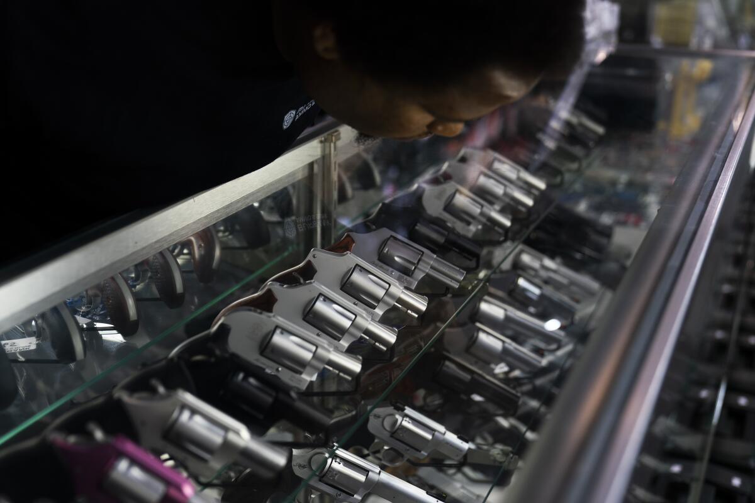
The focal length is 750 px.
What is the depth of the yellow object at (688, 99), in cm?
196.9
